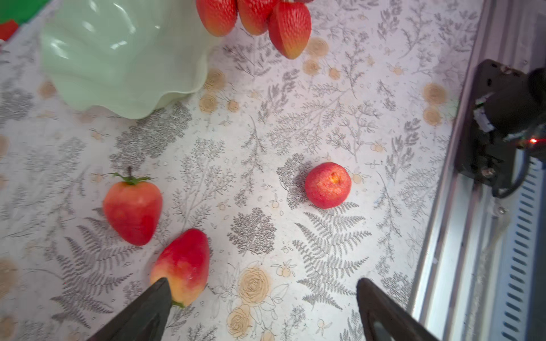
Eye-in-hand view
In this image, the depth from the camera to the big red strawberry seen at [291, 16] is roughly 135 millimeters.
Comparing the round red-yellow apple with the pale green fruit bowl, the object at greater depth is the pale green fruit bowl.
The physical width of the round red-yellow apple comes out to 53 millimeters.
